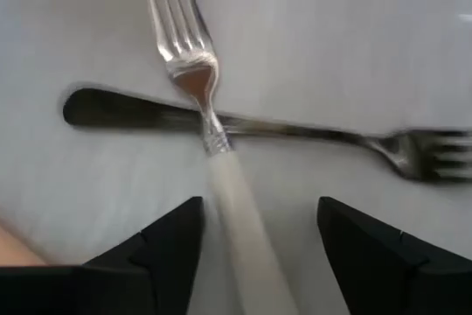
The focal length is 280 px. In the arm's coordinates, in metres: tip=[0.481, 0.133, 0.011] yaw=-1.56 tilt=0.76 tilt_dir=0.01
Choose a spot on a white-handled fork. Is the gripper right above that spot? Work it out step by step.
White-handled fork: at (235, 206)
Spot straight below the gripper: (258, 214)
Gap right in the image ≈ -0.009 m
Gap up in the image ≈ 0.003 m
Image right, in the arm's axes = (cos(yaw), sin(yaw)) = (cos(-1.56), sin(-1.56)) = (0.011, -1.000)
Image up, in the arm's axes = (-sin(yaw), cos(yaw)) = (1.000, 0.011)
Move = gap right × image right + gap up × image up = -0.009 × (0.011, -1.000) + 0.003 × (1.000, 0.011) = (0.003, 0.009) m
Goal = tip + move = (0.481, 0.133) + (0.003, 0.009) = (0.484, 0.142) m
Length of the move = √(0.003² + 0.009²) = 0.009 m
Lined up (within 0.02 m)? 0.009 < 0.02, so yes
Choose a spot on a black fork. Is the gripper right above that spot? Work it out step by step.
Black fork: at (126, 110)
Spot straight below the gripper: (258, 214)
Gap right in the image ≈ -0.058 m
Gap up in the image ≈ 0.045 m
Image right, in the arm's axes = (cos(yaw), sin(yaw)) = (cos(-1.56), sin(-1.56)) = (0.011, -1.000)
Image up, in the arm's axes = (-sin(yaw), cos(yaw)) = (1.000, 0.011)
Move = gap right × image right + gap up × image up = -0.058 × (0.011, -1.000) + 0.045 × (1.000, 0.011) = (0.044, 0.058) m
Goal = tip + move = (0.481, 0.133) + (0.044, 0.058) = (0.525, 0.191) m
Length of the move = √(0.044² + 0.058²) = 0.073 m
Lined up (within 0.02 m)? 0.073 ≥ 0.02, so no
